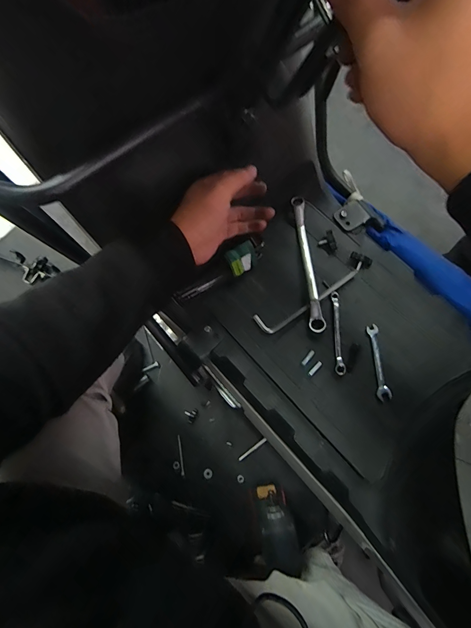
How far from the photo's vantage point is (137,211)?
0.440 m

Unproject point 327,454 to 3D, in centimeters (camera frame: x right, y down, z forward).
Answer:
(14.1, 21.6, 50.9)

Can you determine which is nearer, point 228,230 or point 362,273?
point 228,230

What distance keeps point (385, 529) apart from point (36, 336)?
0.511 meters

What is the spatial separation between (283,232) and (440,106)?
45.6cm

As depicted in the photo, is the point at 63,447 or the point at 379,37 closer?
the point at 379,37

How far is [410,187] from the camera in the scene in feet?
3.180

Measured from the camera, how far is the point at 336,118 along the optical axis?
3.311 ft

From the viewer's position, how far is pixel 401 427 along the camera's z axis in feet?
1.594

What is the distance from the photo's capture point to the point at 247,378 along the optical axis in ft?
1.808

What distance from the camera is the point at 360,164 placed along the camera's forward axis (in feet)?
3.361

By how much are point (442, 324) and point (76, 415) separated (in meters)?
0.570

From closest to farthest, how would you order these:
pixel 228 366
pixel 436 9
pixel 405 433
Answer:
pixel 436 9, pixel 405 433, pixel 228 366

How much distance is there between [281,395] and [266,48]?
44.6cm

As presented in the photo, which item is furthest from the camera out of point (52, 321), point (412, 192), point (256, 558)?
point (412, 192)

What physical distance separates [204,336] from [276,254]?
19.8 centimetres

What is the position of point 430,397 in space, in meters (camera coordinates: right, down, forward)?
(0.291, 0.125, 0.496)

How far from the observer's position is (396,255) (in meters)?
0.624

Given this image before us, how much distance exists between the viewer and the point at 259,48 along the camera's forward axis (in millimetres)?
309

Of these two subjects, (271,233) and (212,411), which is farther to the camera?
(212,411)

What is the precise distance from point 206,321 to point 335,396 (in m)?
0.243

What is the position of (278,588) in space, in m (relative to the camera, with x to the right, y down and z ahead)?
(0.060, 0.381, 0.461)

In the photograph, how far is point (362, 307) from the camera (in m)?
0.564
